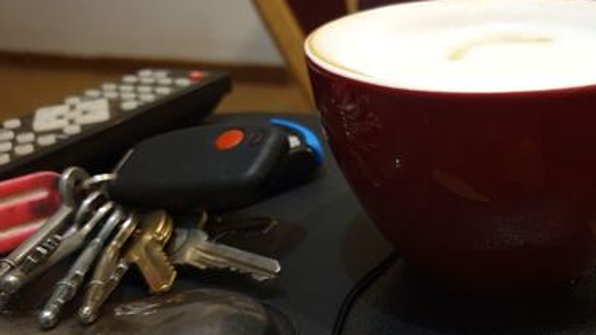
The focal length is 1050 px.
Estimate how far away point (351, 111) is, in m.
0.283
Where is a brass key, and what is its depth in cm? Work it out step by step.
Pixel: (153, 250)
Opposite edges: (152, 211), (155, 292)
Apparent span = sqrt((155 - 152)^2 + (292 - 211)^2) = 81 px
Real span: about 2.5 cm
Distance from the camera = focal length * real span / apparent span = 1050 * 2.5 / 81 = 32.4 cm
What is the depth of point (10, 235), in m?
0.336
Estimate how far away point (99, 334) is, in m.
0.287
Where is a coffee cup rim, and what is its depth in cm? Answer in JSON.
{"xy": [358, 76], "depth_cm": 27.8}
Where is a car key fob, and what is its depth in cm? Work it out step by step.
Pixel: (215, 166)
Opposite edges: (108, 186), (319, 152)
Apparent span = sqrt((319 - 108)^2 + (186 - 152)^2) = 214 px
Real span: about 6.9 cm
Distance from the camera = focal length * real span / apparent span = 1050 * 6.9 / 214 = 33.9 cm
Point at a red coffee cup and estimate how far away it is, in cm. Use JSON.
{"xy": [519, 129], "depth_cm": 26.9}
